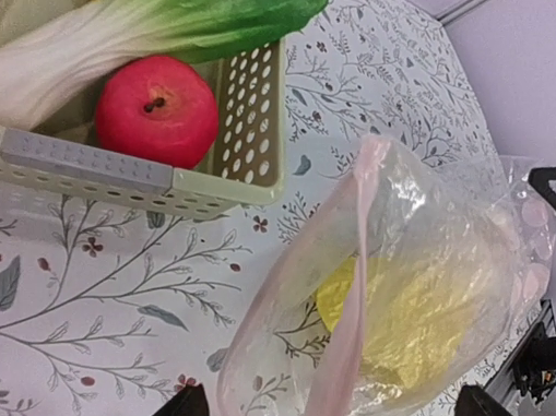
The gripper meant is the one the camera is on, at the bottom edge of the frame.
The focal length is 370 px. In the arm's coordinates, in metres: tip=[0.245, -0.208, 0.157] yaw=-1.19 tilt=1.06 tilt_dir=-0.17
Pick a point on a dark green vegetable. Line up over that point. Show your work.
Dark green vegetable: pixel (192, 4)
Where the gripper would land: (158, 373)
Error right in the image ~ -0.050 m (measured parallel to the ground, though from here the point appears right of the landing spot)
Error up in the image ~ 0.190 m
Image right, in the arm's axes = (cos(yaw), sin(yaw)) = (cos(-1.19), sin(-1.19)) = (0.372, -0.928)
Image up, in the arm's axes = (-sin(yaw), cos(yaw)) = (0.928, 0.372)
Move = error right * image right + error up * image up = -0.050 * (0.372, -0.928) + 0.190 * (0.928, 0.372) = (0.158, 0.117) m
Goal = tip + move = (0.245, -0.208) + (0.158, 0.117) = (0.403, -0.091) m
Length of the move = sqrt(0.158**2 + 0.117**2) = 0.197 m
Lined up before the move (within 0.02 m)? 0.197 >= 0.02, so no
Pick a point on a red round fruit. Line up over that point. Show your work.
Red round fruit: pixel (158, 110)
Where the gripper would land: (158, 373)
Error right in the image ~ -0.042 m
Error up in the image ~ 0.133 m
Image right, in the arm's axes = (cos(yaw), sin(yaw)) = (cos(-1.19), sin(-1.19)) = (0.372, -0.928)
Image up, in the arm's axes = (-sin(yaw), cos(yaw)) = (0.928, 0.372)
Move = error right * image right + error up * image up = -0.042 * (0.372, -0.928) + 0.133 * (0.928, 0.372) = (0.108, 0.088) m
Goal = tip + move = (0.245, -0.208) + (0.108, 0.088) = (0.353, -0.120) m
Length of the move = sqrt(0.108**2 + 0.088**2) = 0.139 m
Lined up before the move (within 0.02 m)? 0.139 >= 0.02, so no
